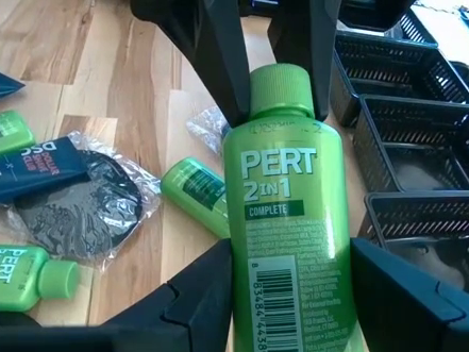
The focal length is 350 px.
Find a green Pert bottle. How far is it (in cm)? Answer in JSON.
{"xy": [297, 329], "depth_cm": 8.8}
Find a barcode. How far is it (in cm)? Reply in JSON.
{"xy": [275, 322], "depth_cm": 8.8}
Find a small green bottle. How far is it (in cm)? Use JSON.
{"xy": [194, 186], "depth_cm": 25.8}
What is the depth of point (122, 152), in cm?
29.0
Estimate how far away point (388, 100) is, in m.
0.33
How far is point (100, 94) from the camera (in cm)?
32.2
